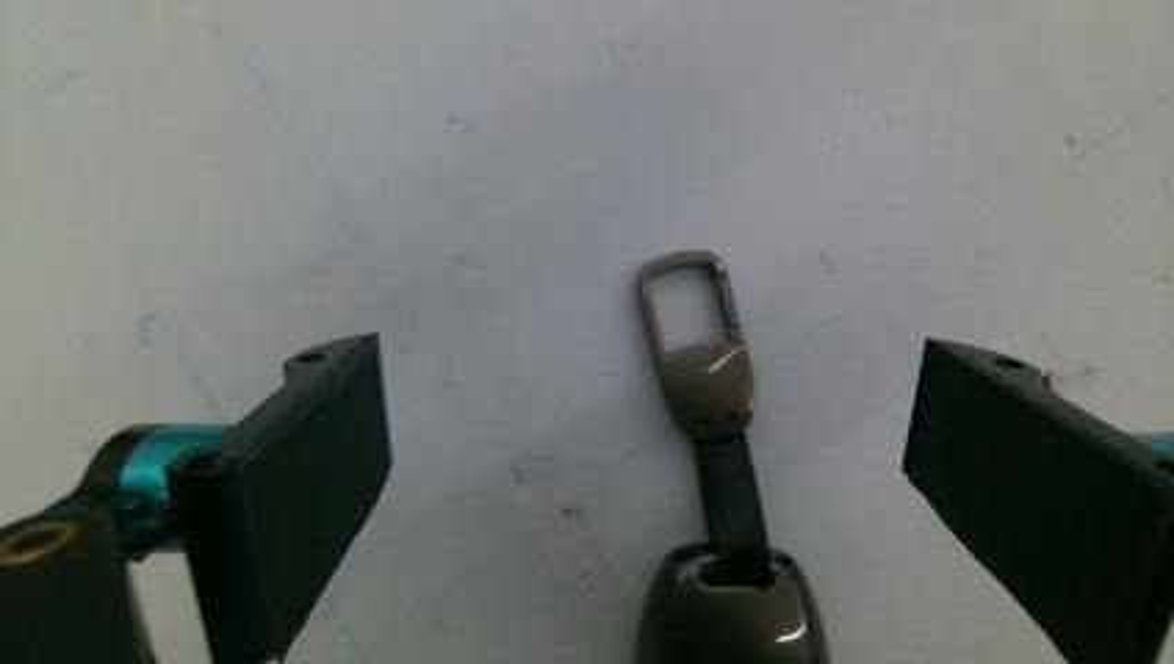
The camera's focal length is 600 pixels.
[INFO] the metal clip at [690, 294] - width: 2.1 centimetres
[INFO] distance camera to the metal clip at [690, 294]: 14.7 centimetres
[INFO] est. length of the metal clip at [690, 294]: 4.4 centimetres
[INFO] spatial distance the metal clip at [690, 294] to the fob at [726, 612]: 7.1 centimetres
